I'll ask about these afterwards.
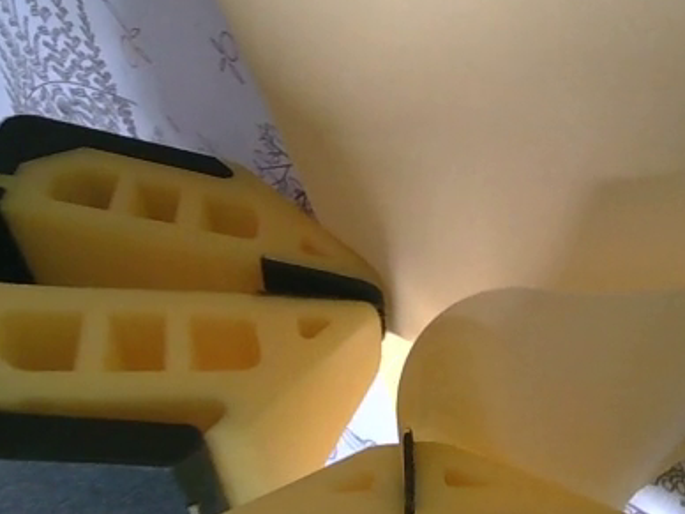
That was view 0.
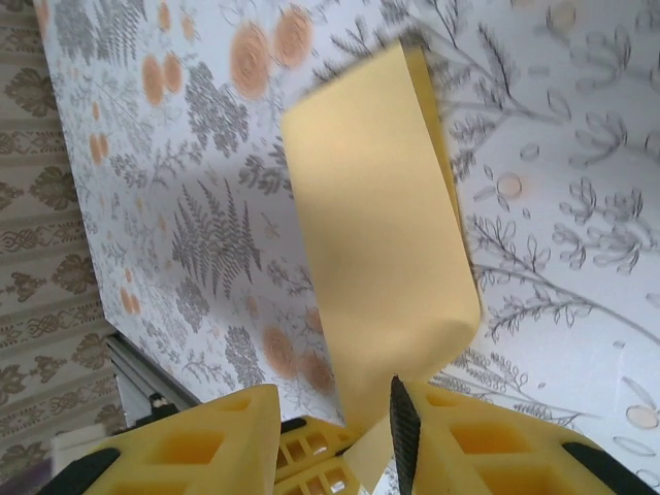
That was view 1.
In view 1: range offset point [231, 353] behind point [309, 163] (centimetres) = 13.6
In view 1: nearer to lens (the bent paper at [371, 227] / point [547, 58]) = point [547, 58]
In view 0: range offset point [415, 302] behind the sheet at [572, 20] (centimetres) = 4.6
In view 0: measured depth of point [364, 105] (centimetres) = 9.9
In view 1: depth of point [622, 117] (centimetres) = 11.9
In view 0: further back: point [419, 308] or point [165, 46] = point [165, 46]
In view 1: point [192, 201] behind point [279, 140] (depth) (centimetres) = 10.1
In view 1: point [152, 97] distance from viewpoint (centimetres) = 34.9
